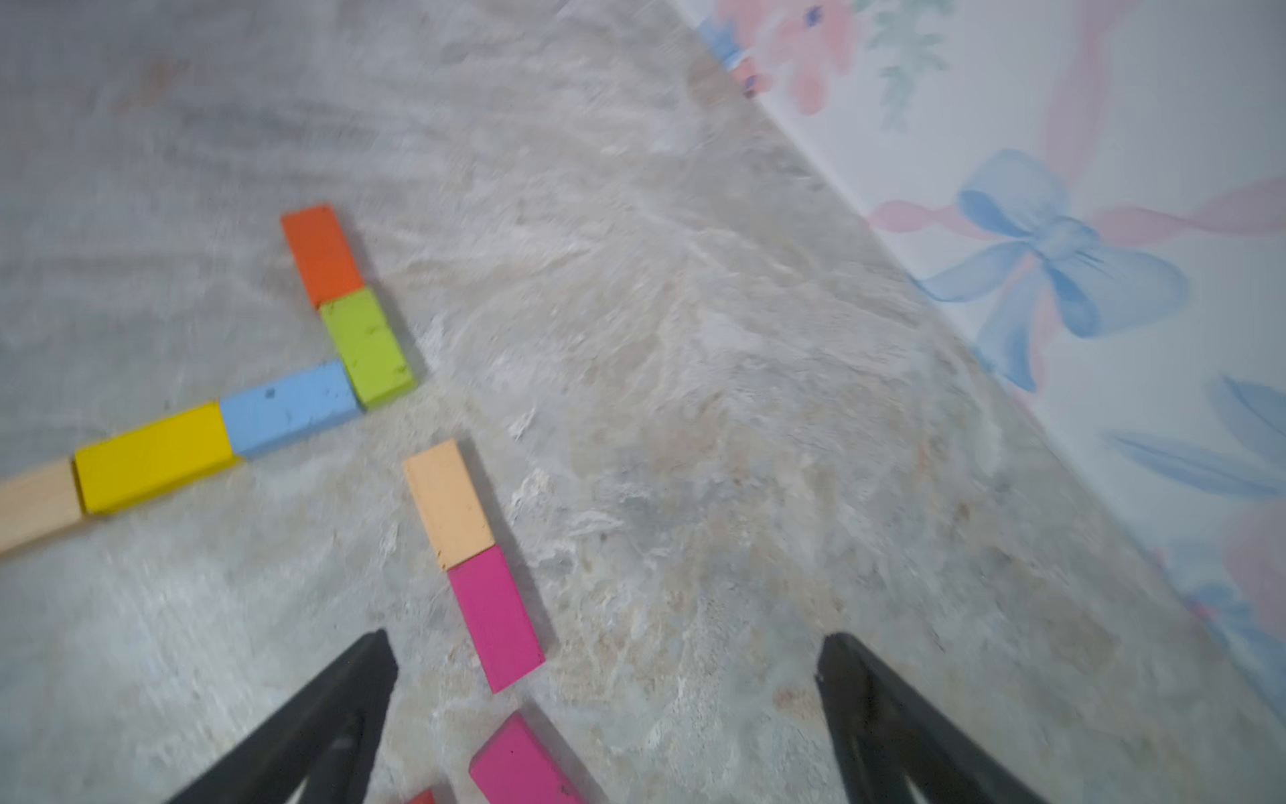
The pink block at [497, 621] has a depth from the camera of 23.0 cm.
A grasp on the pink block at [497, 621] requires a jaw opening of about 2.9 cm.
